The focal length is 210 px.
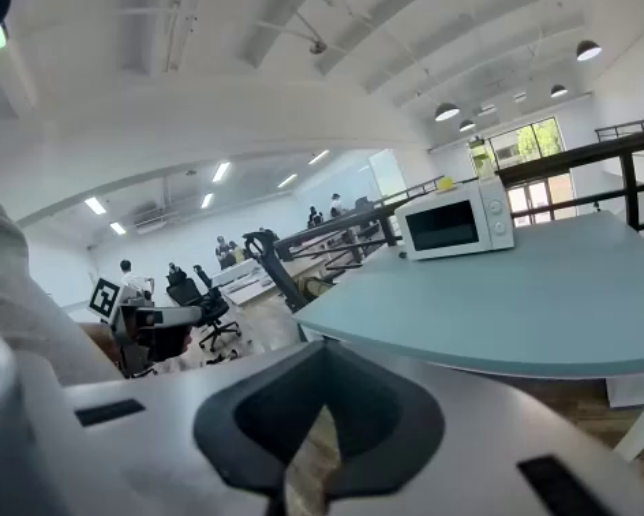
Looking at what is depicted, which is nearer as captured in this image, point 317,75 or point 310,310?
point 310,310

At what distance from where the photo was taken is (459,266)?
2.165 ft

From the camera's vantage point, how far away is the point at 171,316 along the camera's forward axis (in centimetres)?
28.0

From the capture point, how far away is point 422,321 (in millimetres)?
501

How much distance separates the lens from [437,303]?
1.765 feet

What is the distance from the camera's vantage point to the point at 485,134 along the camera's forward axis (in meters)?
4.574

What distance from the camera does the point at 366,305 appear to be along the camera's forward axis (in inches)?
28.10

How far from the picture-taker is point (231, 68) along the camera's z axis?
2.059 metres

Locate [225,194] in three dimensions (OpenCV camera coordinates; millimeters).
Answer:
(-2874, -1838, 5652)

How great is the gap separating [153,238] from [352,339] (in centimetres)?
665.8

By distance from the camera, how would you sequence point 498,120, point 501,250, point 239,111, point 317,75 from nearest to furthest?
point 501,250 < point 239,111 < point 317,75 < point 498,120

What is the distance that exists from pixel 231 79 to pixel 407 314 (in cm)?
341.4

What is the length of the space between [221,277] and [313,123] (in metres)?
3.576

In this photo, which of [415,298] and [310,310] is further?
[310,310]

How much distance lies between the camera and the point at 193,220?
561.1 cm

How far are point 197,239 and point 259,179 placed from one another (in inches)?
102.17

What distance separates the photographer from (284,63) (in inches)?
94.24

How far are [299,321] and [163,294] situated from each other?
233.37 inches

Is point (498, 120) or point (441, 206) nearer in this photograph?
point (441, 206)

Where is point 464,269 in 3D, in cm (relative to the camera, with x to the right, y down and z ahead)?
(49.0, 4.9, 62.6)

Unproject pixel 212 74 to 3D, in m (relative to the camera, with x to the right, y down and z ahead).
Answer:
(-1.492, -2.373, 1.939)

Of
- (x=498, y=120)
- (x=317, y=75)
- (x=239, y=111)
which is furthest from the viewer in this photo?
(x=498, y=120)

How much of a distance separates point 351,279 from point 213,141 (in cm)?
228.2
